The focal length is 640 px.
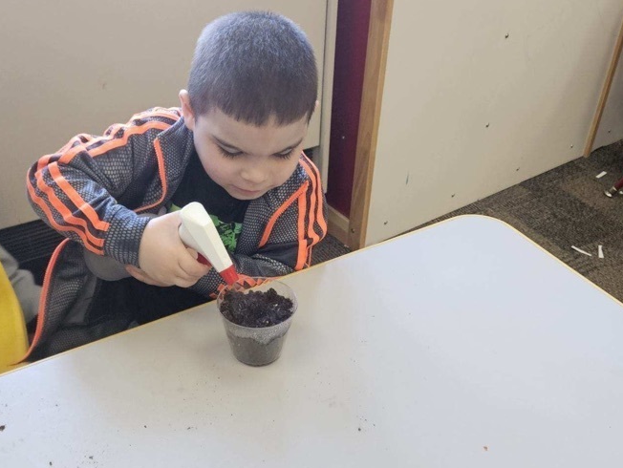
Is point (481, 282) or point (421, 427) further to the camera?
point (481, 282)

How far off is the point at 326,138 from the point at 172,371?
1244 millimetres

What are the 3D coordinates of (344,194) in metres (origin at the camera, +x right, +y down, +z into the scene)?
(0.10, -0.12, 2.01)

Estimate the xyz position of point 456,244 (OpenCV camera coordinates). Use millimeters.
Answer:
(208, 14, 921)

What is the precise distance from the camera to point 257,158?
752 millimetres

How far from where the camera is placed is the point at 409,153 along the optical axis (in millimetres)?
1884

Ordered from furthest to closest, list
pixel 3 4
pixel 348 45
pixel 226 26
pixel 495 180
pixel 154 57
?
pixel 495 180 > pixel 348 45 > pixel 154 57 > pixel 3 4 > pixel 226 26

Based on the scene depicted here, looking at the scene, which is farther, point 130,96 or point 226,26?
point 130,96

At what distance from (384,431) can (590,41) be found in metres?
1.93

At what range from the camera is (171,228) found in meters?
0.70

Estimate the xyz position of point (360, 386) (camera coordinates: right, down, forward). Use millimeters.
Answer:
(54, 168, 705)

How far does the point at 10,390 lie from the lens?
667mm

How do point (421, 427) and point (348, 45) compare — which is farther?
point (348, 45)

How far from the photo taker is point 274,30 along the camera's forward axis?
2.51 feet

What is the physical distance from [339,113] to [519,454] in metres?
1.38

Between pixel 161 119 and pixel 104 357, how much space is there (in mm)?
353

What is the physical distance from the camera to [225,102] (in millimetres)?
724

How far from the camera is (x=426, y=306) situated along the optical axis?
81 cm

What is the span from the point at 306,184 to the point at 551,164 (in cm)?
178

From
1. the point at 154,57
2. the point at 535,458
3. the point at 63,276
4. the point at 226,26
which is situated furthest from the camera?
the point at 154,57

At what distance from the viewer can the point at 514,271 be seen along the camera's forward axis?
88 centimetres

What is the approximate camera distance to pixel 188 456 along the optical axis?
0.62 m

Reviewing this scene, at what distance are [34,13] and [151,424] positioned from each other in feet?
3.13
